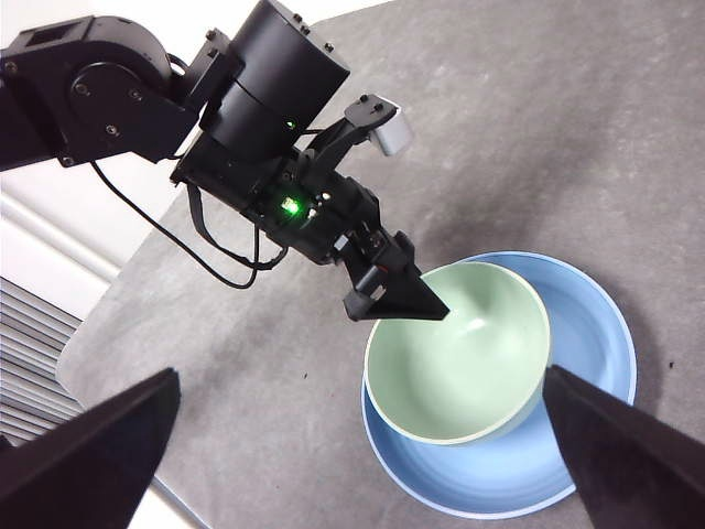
How far left/right must the TCP travel to sit in line with the green bowl located at (458, 379)? No need to be exact. Tell me briefly.
Around 74 mm right.
How far are the gripper fingertips from the blue plate located at (508, 476)? No need to be exact. Tell me briefly.
Distance is 253 mm.
Teleop check — nudging the hand 150 mm forward, would it still be short of the green bowl located at (458, 379)?
yes
